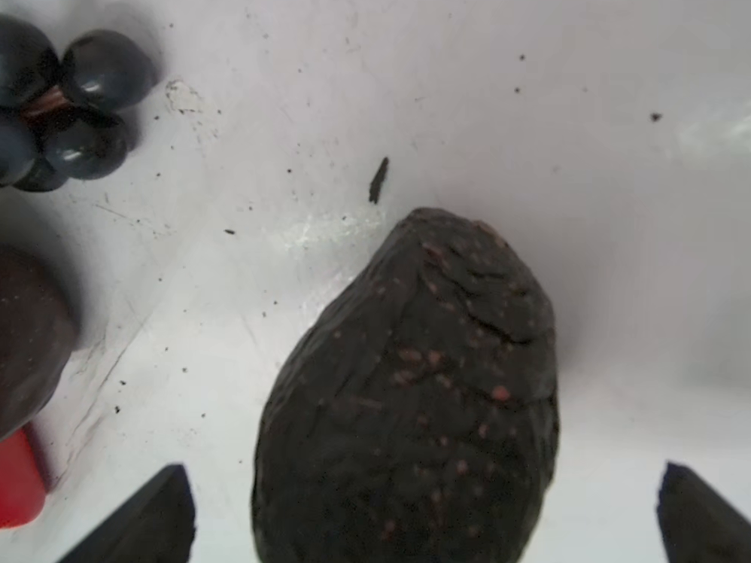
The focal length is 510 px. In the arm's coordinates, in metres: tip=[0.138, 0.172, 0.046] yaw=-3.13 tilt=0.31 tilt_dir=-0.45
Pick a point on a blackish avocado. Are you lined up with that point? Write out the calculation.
Blackish avocado: at (406, 424)
Where the gripper would land: (428, 505)
Error right in the image ≈ -0.001 m
Error up in the image ≈ 0.023 m
Image right, in the arm's axes = (cos(yaw), sin(yaw)) = (cos(-3.13), sin(-3.13)) = (-1.000, -0.012)
Image up, in the arm's axes = (-sin(yaw), cos(yaw)) = (0.012, -1.000)
Move = error right × image right + error up × image up = -0.001 × (-1.000, -0.012) + 0.023 × (0.012, -1.000) = (0.001, -0.023) m
Target = tip + move = (0.138, 0.172) + (0.001, -0.023) = (0.139, 0.149) m
Length of the move = √(0.001² + (-0.023)²) = 0.023 m
Lined up (within 0.02 m)? 0.023 ≥ 0.02, so no
